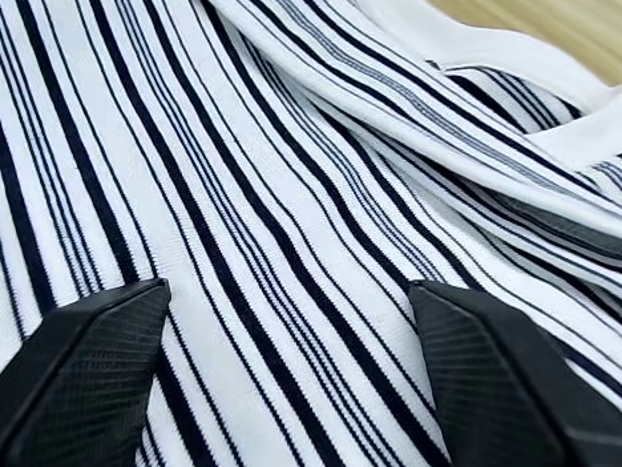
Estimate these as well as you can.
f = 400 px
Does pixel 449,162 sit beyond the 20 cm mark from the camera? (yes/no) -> no
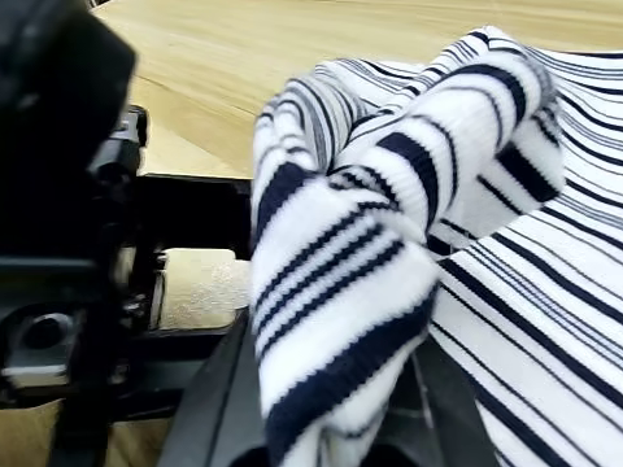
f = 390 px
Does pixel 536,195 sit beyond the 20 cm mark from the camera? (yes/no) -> no
